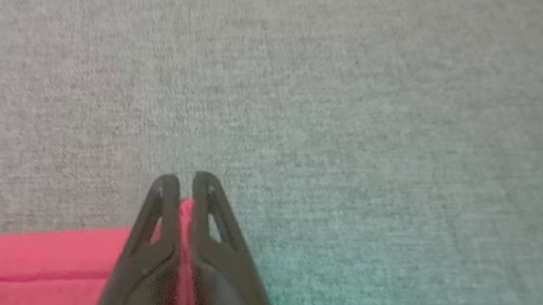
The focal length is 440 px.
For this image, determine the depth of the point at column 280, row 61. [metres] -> 0.14 m, roughly.
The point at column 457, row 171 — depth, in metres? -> Maybe 0.14 m.
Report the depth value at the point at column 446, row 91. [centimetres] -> It's about 15 cm away.
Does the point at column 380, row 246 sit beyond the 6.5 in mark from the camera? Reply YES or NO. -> NO
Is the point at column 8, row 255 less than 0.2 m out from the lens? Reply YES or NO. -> YES
